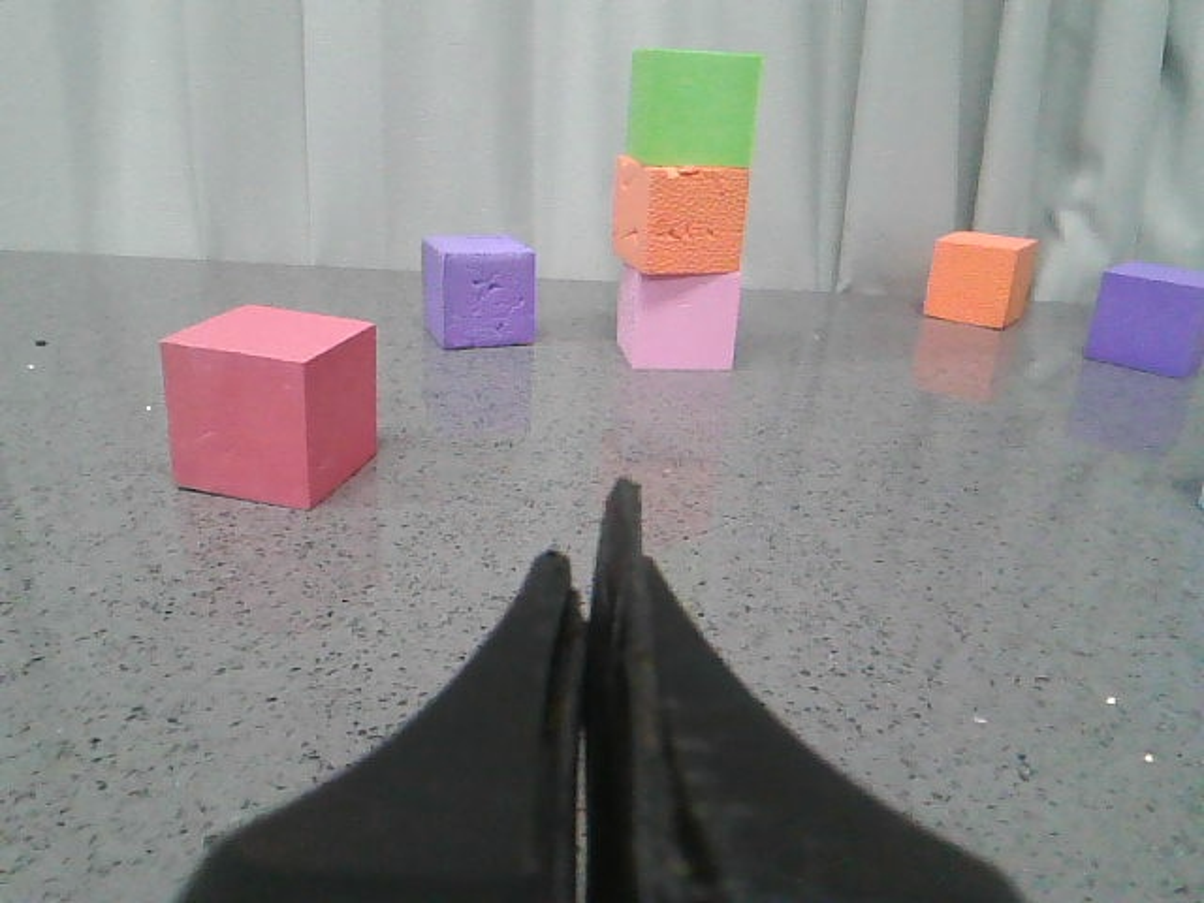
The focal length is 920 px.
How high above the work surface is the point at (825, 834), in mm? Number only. 121
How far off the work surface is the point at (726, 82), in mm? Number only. 164
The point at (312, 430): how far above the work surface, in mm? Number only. 32
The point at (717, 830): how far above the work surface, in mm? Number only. 121
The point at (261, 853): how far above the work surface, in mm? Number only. 123
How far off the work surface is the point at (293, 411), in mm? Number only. 41
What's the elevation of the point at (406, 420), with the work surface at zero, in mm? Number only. 0
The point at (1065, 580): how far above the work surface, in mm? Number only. 0
